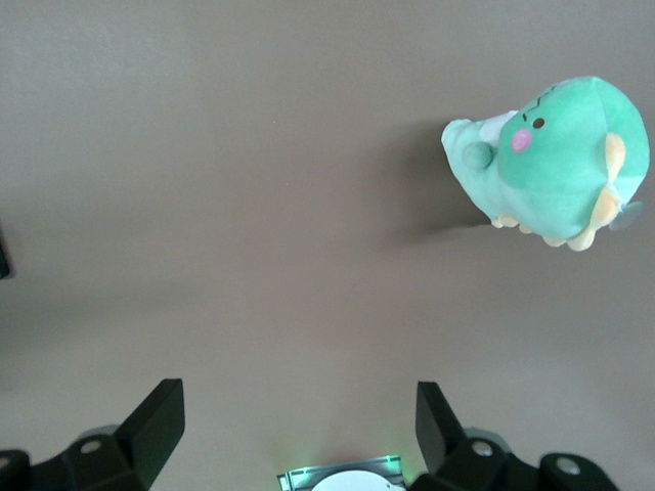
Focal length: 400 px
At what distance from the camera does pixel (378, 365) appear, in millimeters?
553
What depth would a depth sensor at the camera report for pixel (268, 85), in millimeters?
411
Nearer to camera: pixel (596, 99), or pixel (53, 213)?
pixel (596, 99)
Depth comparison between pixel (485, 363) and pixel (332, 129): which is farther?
pixel (485, 363)
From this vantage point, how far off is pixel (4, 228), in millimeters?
448
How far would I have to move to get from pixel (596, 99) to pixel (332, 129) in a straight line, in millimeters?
243
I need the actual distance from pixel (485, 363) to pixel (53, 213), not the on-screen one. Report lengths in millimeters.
587
